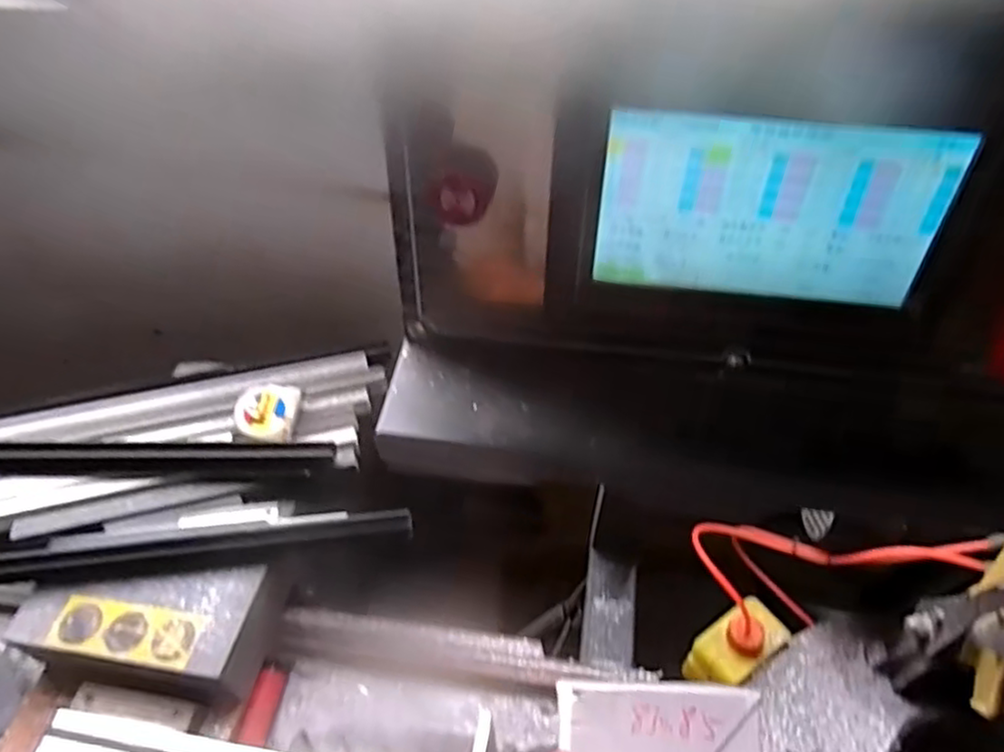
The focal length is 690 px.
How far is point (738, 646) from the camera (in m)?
0.73
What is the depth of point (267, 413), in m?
0.76
